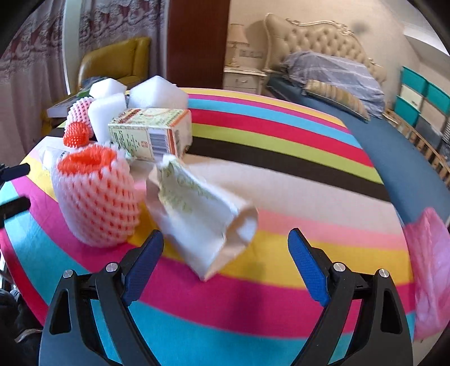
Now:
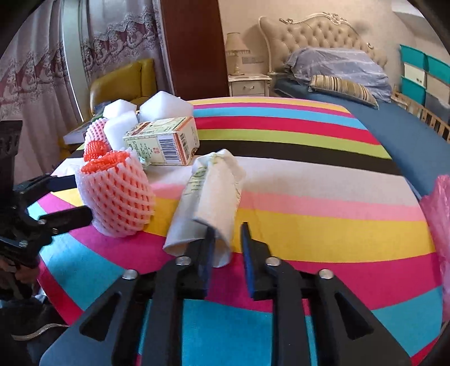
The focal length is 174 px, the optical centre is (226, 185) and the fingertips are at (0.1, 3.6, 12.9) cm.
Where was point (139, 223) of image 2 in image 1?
[123, 235]
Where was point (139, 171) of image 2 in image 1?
[126, 176]
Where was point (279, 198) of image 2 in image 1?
[273, 215]
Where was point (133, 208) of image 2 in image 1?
[117, 220]
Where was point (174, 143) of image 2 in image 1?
[167, 140]
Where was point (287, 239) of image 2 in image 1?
[278, 261]
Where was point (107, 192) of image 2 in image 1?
[88, 202]
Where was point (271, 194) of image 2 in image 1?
[265, 211]
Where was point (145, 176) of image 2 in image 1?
[132, 181]
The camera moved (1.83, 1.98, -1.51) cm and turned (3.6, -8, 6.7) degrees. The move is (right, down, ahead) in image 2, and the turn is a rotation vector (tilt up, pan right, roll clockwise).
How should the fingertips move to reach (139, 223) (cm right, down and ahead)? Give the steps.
Match in image 1: (123, 235)
Lens distortion: too large to triangulate
Estimated depth ≈ 14.6 cm
Right of the camera ≈ -8.3 cm
Down from the camera ≈ 3.6 cm
Offset = (right, down, depth) − fingertips = (-8.3, 3.6, 14.6) − (0.1, 3.6, 12.9) = (-8.4, 0.0, 1.7) cm
Between the fingers? no
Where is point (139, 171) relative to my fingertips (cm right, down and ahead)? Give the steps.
Match in image 1: (126, 176)
Lens distortion: significant, but it mostly cancels in the depth
Corrected for the turn = (126, 176) rotated by (-3.6, 8, -6.7) degrees = (156, 197)
Parallax in y = 197 − 171 = 26 px
Pixels from centre = 197 − 185 = 12 px
Depth = (focal length × move down − pixels from centre × move ahead) / parallax = (174 × 1.98 − 12 × (-1.51)) / 26 = (344.52 − (-18.12)) / 26 = 362.64 / 26 = 13.9 cm
Right of the camera ≈ -7.7 cm
Down from the camera ≈ -1.3 cm
Offset = (right, down, depth) − fingertips = (-7.7, -1.3, 13.9) − (0.1, 3.6, 12.9) = (-7.8, -4.9, 1.0) cm
Between the fingers? no
